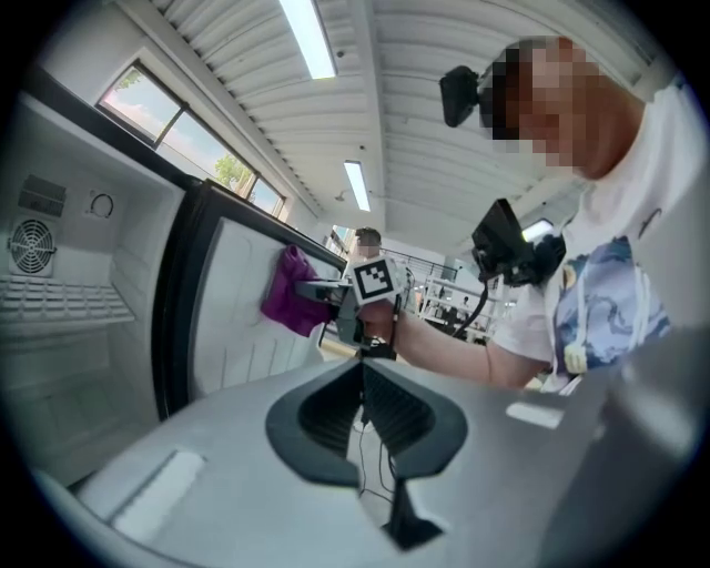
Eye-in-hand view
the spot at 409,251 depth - 13.3 feet
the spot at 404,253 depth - 13.3 feet
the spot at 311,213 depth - 12.2 feet
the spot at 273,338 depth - 1.0 feet
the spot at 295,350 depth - 1.2 feet
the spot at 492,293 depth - 11.2 feet
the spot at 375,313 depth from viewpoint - 0.9 feet
